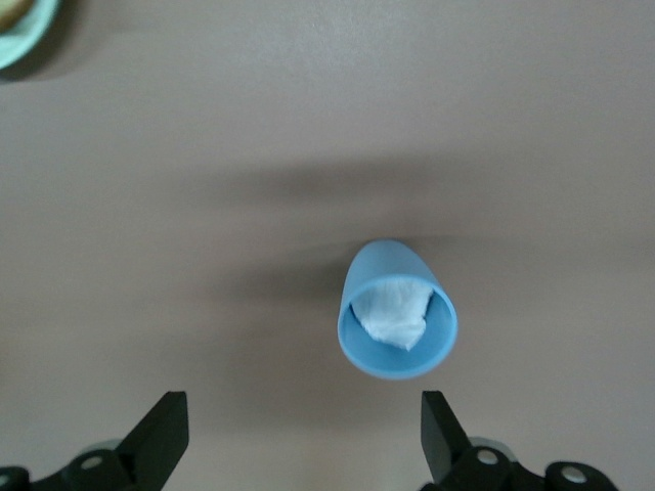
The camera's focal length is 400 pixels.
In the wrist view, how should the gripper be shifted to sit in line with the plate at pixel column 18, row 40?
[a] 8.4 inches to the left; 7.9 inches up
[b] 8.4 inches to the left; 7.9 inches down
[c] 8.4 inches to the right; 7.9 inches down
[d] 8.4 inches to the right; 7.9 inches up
a
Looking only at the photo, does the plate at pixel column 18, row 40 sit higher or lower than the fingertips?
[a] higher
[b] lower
a
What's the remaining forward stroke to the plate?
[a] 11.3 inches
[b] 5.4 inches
b
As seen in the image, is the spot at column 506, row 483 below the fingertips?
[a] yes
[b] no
a
